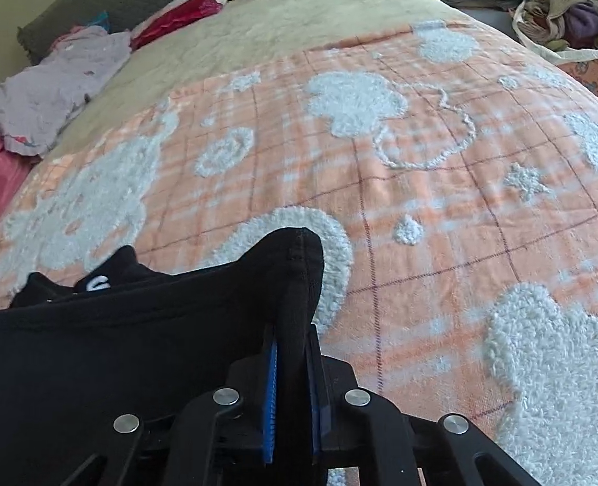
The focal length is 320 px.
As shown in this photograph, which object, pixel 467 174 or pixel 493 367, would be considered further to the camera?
pixel 467 174

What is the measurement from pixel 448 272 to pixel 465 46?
334 millimetres

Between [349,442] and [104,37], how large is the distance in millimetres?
1682

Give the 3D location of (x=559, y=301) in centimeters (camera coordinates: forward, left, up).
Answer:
(12.1, -13.3, -2.8)

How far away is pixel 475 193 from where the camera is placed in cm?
17.9

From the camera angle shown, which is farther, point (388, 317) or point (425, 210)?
point (425, 210)

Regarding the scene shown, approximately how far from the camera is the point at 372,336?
0.145 metres

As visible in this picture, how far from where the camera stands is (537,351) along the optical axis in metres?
0.112

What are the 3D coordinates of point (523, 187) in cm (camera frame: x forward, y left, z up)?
(16.9, -14.6, 3.7)

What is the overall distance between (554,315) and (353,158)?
0.550 feet

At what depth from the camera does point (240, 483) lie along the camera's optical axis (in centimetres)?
9.5

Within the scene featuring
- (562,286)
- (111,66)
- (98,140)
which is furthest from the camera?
(111,66)

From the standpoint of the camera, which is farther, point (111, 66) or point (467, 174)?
point (111, 66)

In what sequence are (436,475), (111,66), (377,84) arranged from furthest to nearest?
1. (111,66)
2. (377,84)
3. (436,475)

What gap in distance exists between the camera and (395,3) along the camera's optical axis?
493 millimetres

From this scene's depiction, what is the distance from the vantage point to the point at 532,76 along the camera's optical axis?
243 mm

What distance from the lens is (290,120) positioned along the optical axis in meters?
0.285

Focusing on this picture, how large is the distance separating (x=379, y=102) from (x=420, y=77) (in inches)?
2.63

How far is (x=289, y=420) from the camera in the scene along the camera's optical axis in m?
0.090

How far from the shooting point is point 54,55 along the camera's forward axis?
3.090ft

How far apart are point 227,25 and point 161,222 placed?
2.464ft

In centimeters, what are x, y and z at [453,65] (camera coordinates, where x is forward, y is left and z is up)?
(28.4, -17.1, 19.7)

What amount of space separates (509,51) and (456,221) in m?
0.318
